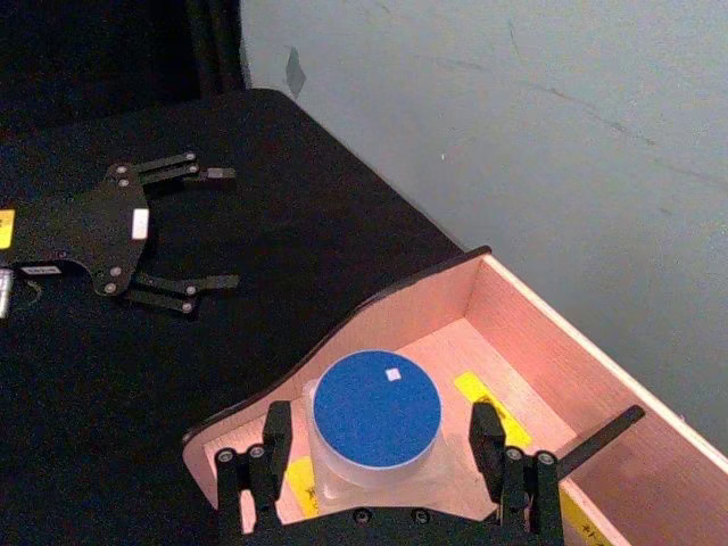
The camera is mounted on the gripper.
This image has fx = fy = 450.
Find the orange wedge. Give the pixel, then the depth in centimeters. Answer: not in the image
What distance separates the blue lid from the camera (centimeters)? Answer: ~17.0 centimeters
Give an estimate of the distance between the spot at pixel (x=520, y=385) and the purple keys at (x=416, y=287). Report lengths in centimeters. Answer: not in view
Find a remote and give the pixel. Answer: no remote in view
